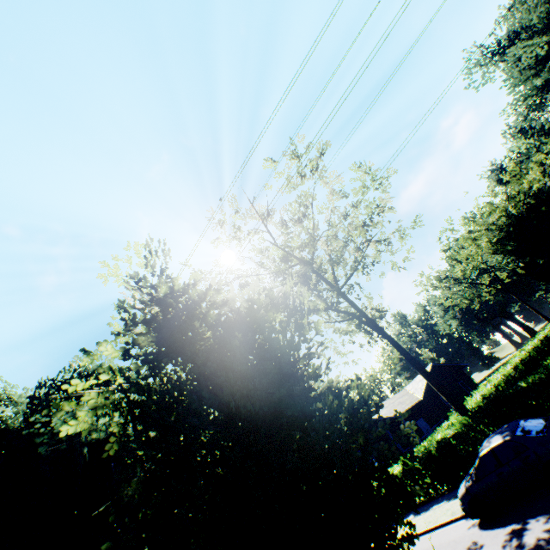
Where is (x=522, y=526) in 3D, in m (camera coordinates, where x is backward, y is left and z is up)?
(-7.87, -7.07, -7.19)

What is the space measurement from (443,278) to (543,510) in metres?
61.9

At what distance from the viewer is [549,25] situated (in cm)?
3073

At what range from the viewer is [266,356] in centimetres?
431

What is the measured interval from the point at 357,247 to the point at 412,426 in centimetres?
2002

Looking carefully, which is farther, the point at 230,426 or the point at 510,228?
the point at 510,228

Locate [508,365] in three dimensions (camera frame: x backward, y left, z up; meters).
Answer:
(-25.47, -21.61, -8.40)

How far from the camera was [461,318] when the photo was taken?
78125 mm

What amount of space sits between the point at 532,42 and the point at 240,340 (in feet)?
171

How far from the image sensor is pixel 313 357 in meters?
3.40

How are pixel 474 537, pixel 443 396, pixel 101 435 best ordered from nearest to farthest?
pixel 474 537
pixel 443 396
pixel 101 435

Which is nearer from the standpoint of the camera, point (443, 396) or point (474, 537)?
point (474, 537)

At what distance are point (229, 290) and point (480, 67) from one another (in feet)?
157

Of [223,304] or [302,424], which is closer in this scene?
[302,424]

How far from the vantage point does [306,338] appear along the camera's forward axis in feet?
12.1

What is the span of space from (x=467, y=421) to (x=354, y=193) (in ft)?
56.7

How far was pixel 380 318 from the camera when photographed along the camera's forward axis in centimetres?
2486

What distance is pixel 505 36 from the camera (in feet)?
118

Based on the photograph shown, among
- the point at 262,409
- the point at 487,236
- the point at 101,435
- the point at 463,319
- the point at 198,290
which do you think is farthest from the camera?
the point at 463,319

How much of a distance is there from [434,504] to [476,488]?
6.96m

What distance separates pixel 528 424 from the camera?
9.11 meters

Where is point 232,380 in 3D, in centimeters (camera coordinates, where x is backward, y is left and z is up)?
(-230, 36, -88)

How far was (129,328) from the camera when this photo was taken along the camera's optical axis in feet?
13.4
